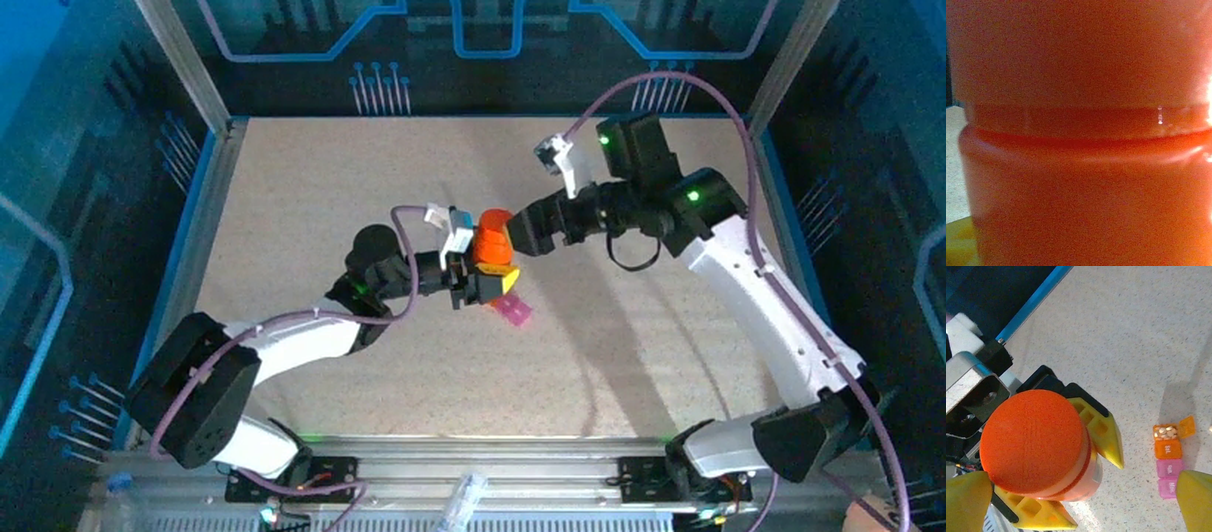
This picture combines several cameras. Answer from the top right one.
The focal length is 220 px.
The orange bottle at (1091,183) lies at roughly 5 cm from the camera.
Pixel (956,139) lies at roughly 56 cm from the camera.
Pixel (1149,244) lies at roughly 5 cm from the camera.
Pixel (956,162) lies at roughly 48 cm from the camera.
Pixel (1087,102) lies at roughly 5 cm from the camera.
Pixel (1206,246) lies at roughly 6 cm from the camera.
